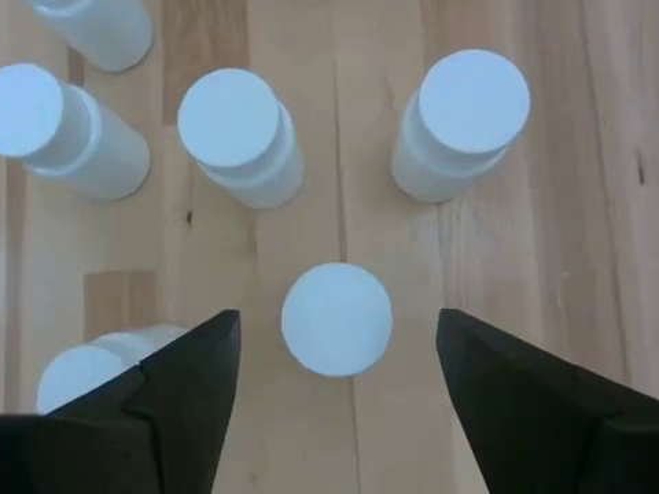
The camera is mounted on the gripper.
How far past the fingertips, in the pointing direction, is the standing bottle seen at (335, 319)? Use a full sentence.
The forward distance from the fingertips along the approach axis to the standing bottle seen at (335, 319) is 0.030 m.

